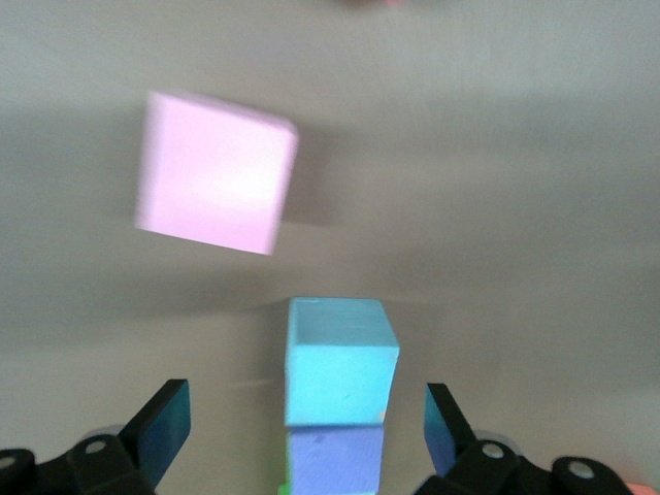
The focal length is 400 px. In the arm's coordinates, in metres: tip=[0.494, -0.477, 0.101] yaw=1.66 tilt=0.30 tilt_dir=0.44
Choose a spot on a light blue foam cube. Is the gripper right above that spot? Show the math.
Light blue foam cube: at (340, 361)
Spot straight below the gripper: (299, 286)
Gap right in the image ≈ 0.020 m
Gap up in the image ≈ -0.019 m
Image right, in the arm's axes = (cos(yaw), sin(yaw)) = (cos(1.66), sin(1.66)) = (-0.089, 0.996)
Image up, in the arm's axes = (-sin(yaw), cos(yaw)) = (-0.996, -0.089)
Move = gap right × image right + gap up × image up = 0.020 × (-0.089, 0.996) + (-0.019) × (-0.996, -0.089) = (0.017, 0.022) m
Goal = tip + move = (0.494, -0.477) + (0.017, 0.022) = (0.511, -0.455) m
Distance to move = √(0.017² + 0.022²) = 0.028 m
Lined up (within 0.02 m)? 0.028 ≥ 0.02, so no
